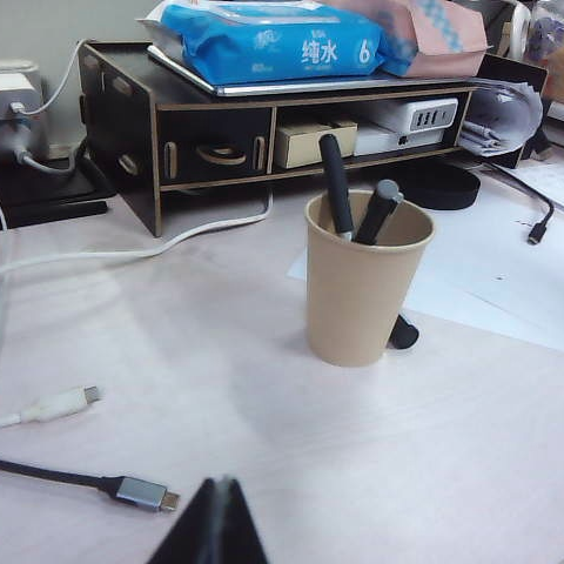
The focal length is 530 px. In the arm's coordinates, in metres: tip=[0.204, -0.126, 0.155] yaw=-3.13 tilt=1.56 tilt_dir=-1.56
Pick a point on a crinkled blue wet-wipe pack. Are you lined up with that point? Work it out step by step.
Crinkled blue wet-wipe pack: at (266, 40)
Where the gripper would land if it went straight down: below the picture
Gap right in the picture ~ -0.004 m
Gap up in the picture ~ 0.397 m
Picture right, in the arm's axes = (cos(yaw), sin(yaw)) = (cos(-3.13), sin(-3.13)) = (-1.000, -0.012)
Picture up, in the arm's axes = (-sin(yaw), cos(yaw)) = (0.012, -1.000)
Move = gap right * picture right + gap up * picture up = -0.004 * (-1.000, -0.012) + 0.397 * (0.012, -1.000) = (0.009, -0.397) m
Goal = tip + move = (0.204, -0.126) + (0.009, -0.397) = (0.213, -0.523) m
Distance to move = sqrt(0.009**2 + (-0.397)**2) = 0.397 m
Lined up (within 0.02 m)? 0.397 >= 0.02, so no
